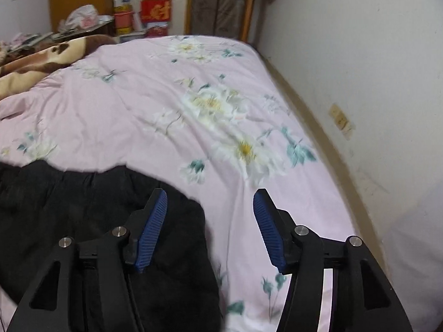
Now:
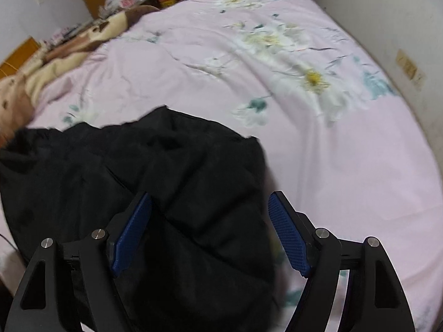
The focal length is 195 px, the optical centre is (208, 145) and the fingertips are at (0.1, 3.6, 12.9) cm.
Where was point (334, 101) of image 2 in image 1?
[259, 170]
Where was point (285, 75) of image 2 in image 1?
[222, 143]
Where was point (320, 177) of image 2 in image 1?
[244, 227]
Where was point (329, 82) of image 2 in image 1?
[257, 153]
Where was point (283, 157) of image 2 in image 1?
[216, 210]
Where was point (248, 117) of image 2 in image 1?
[189, 176]
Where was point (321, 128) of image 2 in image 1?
[247, 189]
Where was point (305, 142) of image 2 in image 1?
[234, 200]
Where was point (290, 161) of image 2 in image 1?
[221, 214]
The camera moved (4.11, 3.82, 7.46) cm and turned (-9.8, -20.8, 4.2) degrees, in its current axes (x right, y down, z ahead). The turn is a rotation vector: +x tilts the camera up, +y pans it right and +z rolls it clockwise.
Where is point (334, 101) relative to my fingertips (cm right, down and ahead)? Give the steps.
In image 1: (259, 170)
Lens distortion: too large to triangulate
Depth ≈ 22.2 cm
Right of the camera ≈ 17.3 cm
Down from the camera ≈ -6.0 cm
From the fingertips = (right, down, depth) - fingertips = (17.3, -6.0, 22.2) - (0.1, 3.6, 12.9) = (17.2, -9.6, 9.3) cm
Would the fingertips close on that exact spot? no
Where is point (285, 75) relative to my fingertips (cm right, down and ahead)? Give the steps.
In image 1: (222, 143)
Lens distortion: too large to triangulate
Depth ≈ 29.8 cm
Right of the camera ≈ 13.0 cm
Down from the camera ≈ -11.9 cm
From the fingertips = (right, down, depth) - fingertips = (13.0, -11.9, 29.8) - (0.1, 3.6, 12.9) = (12.9, -15.5, 16.9) cm
Would the fingertips close on that exact spot? no
